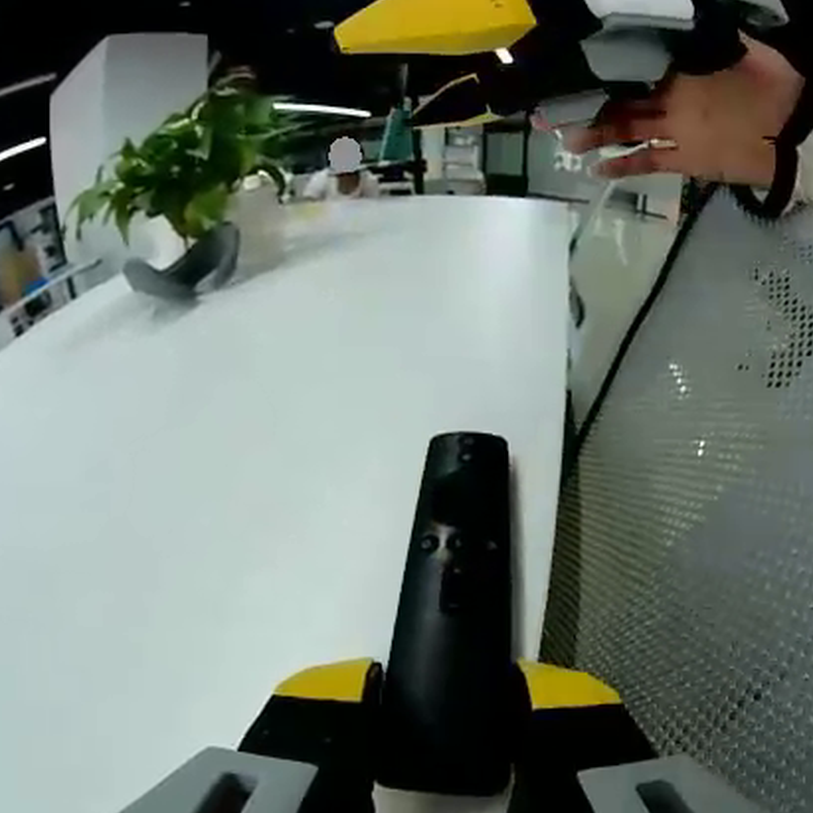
Measured from the camera, is the long black remote closer or farther than the potted plant? Closer.
Which direction, right or left, gets the long black remote over to the potted plant? Left.
With the gripper camera view in mind, would the long black remote be wider than 5 cm? (Y/N) N.
Take the potted plant as the reference point: in the frame, is the long black remote up or down from it? Down.
